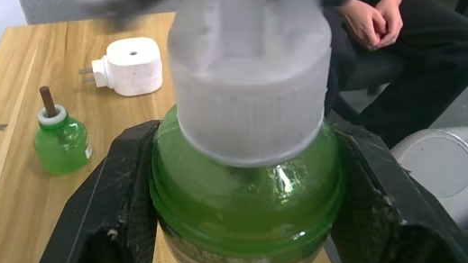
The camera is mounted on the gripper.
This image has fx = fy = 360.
1. The heater less wide than 4 centimetres? (yes/no)
no
2. When you look at this picture and think about how far things are from the camera, which would you say is nearer, the heater or the table?
the table
